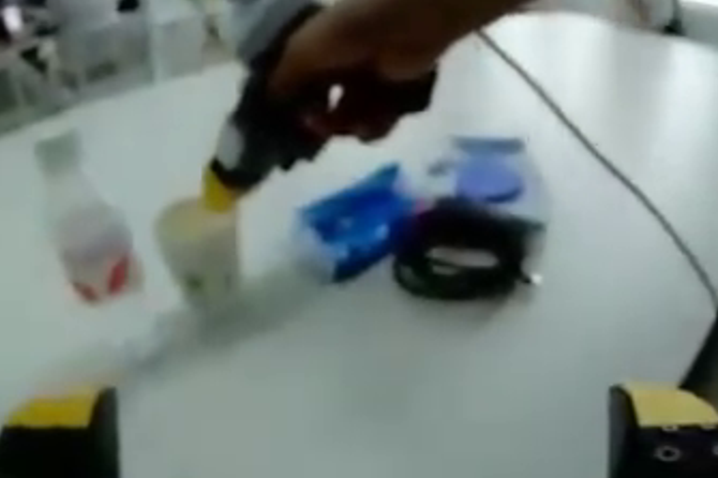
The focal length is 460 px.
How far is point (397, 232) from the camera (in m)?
0.411
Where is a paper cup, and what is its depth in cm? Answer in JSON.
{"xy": [198, 236], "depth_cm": 31.4}
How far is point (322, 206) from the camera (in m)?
0.404
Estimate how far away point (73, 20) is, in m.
2.011
